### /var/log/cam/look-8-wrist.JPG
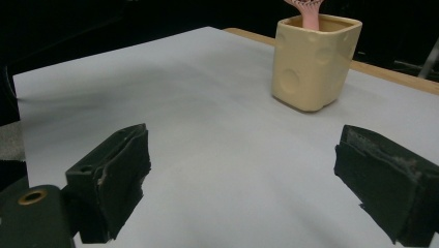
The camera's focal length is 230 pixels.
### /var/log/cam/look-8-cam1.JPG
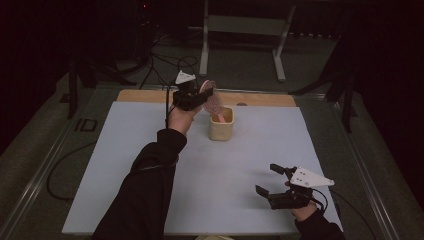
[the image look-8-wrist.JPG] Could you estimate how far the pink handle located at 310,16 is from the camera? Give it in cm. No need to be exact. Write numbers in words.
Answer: Twenty-nine centimetres.
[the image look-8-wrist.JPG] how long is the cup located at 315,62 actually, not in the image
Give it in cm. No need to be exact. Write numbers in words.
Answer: Fourteen centimetres.
